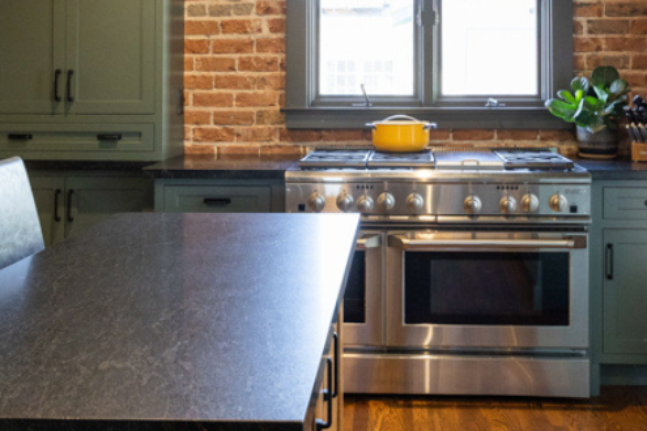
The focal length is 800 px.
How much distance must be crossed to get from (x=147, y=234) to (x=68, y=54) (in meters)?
1.82

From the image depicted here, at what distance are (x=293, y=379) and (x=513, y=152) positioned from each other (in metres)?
2.93

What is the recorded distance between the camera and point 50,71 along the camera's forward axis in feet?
11.9

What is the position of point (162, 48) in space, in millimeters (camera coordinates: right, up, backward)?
(-725, 758, -3566)

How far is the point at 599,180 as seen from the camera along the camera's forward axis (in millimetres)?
3246

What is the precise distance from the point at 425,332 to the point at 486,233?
468mm

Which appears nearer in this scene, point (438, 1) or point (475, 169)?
point (475, 169)

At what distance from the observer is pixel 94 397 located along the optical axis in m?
1.00

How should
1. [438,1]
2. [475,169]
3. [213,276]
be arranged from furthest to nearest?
[438,1]
[475,169]
[213,276]

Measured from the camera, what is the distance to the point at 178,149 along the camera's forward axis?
390 cm

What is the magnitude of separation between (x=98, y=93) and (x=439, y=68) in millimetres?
1630

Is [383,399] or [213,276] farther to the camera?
[383,399]

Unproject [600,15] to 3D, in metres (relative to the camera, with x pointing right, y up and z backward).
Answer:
(1.35, 0.97, -3.73)

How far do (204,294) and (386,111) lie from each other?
256cm

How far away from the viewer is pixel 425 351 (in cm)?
331

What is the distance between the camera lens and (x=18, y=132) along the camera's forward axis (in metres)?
3.66

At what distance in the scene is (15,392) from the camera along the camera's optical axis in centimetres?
103

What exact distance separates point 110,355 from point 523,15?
10.5 feet

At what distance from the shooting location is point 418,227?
3.27m

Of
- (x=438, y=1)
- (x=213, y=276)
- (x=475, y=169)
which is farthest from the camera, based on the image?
(x=438, y=1)

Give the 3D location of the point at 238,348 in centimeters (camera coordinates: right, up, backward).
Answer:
(-12, -18, -117)

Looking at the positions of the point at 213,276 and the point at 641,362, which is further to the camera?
the point at 641,362

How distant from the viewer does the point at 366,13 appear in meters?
3.89
